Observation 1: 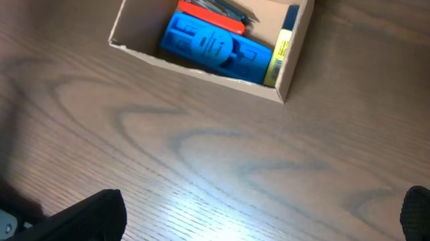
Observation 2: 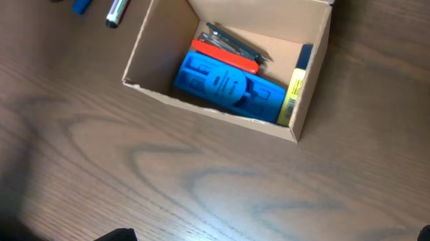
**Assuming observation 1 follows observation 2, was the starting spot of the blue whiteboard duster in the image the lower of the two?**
yes

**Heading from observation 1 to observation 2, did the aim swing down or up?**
up

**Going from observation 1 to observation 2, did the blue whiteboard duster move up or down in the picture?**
down

